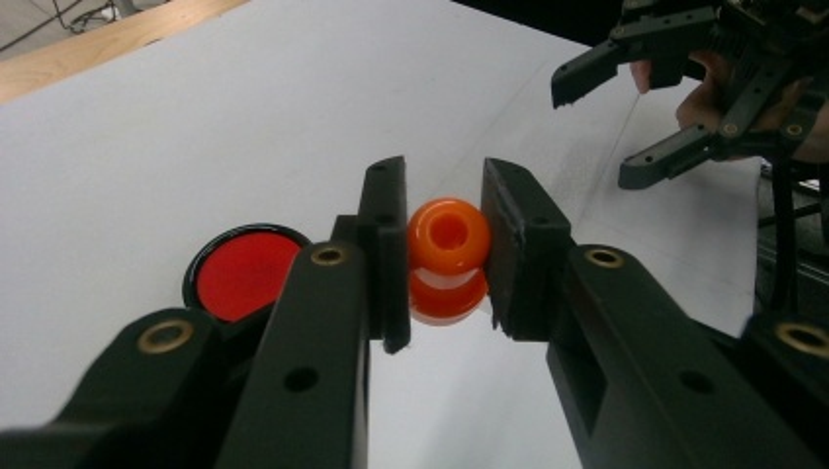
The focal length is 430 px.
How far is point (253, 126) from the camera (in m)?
0.311
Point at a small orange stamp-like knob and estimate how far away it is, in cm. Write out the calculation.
Position in the image: (446, 233)
Edges: (448, 198), (448, 323)
Apparent size = 323 − 198 = 125 px
Real size ≈ 3.3 cm
Distance = focal length × real size / apparent size = 430 × 3.3 / 125 = 11.4 cm
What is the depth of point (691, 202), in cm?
30.2
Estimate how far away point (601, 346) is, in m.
0.065
